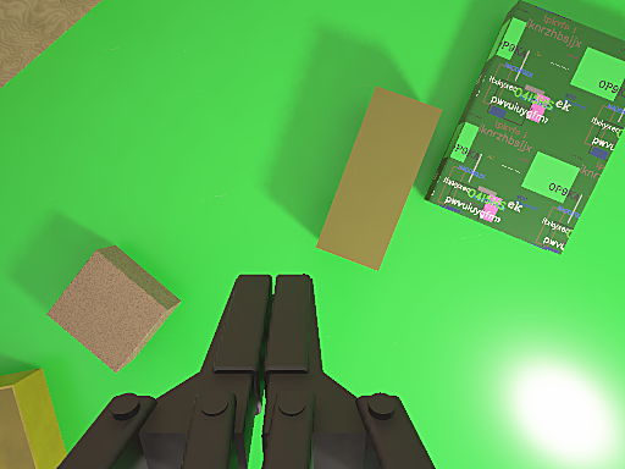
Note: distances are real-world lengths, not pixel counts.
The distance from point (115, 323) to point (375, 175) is 0.271 meters.
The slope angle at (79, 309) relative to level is 0 degrees.
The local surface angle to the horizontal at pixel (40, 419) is 90 degrees.
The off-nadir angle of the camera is 8 degrees.
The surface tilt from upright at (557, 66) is 90 degrees.
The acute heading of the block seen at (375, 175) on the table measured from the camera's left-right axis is 70 degrees.
